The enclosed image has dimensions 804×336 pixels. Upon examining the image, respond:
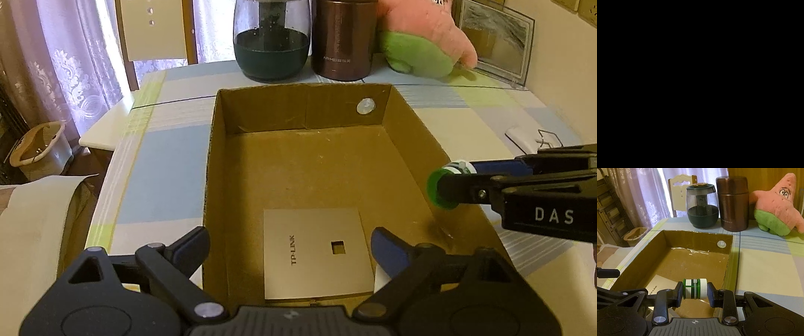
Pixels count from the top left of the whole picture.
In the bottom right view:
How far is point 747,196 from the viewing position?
1.155 ft

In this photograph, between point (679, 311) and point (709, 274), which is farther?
point (709, 274)

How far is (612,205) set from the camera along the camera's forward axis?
4.993 feet

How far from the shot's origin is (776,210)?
305mm

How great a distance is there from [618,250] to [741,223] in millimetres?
1079

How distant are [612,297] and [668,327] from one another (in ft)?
0.349

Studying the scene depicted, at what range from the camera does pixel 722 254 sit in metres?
0.331

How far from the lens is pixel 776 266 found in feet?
0.885

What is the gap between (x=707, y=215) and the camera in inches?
16.74

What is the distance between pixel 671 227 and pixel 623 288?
33.9cm

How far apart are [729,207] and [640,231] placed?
1755 millimetres

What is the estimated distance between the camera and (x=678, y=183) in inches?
41.04

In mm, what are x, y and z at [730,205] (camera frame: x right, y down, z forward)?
(100, -154, 373)

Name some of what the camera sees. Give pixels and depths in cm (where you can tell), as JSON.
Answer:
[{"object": "small basin", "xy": [636, 234], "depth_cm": 171.5}, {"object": "table", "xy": [767, 266], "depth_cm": 27.5}, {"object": "lilac lace curtains", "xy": [666, 177]}, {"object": "small green-and-white bottle", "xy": [694, 289], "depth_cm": 13.0}, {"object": "dark folding rack", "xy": [606, 209], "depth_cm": 141.2}]

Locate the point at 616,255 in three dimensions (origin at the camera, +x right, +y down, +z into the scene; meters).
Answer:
(-0.738, 0.029, 0.877)

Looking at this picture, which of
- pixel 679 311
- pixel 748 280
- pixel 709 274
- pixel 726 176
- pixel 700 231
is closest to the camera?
pixel 679 311

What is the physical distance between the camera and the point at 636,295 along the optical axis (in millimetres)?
77
